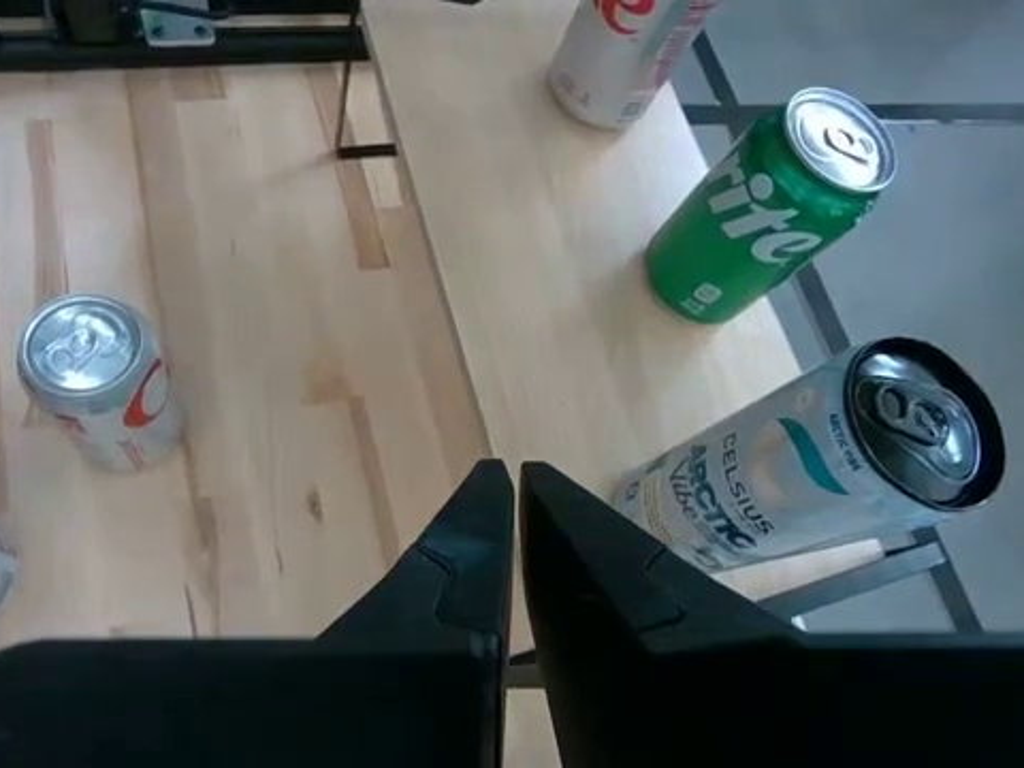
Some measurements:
The z-distance from the camera to the silver-and-red can near 90,363 is 32.6 cm.
The camera sees the tall silver can near 858,457 at a depth of 19.3 cm.
The physical width of the green can near 788,193 comes out to 5.9 cm.
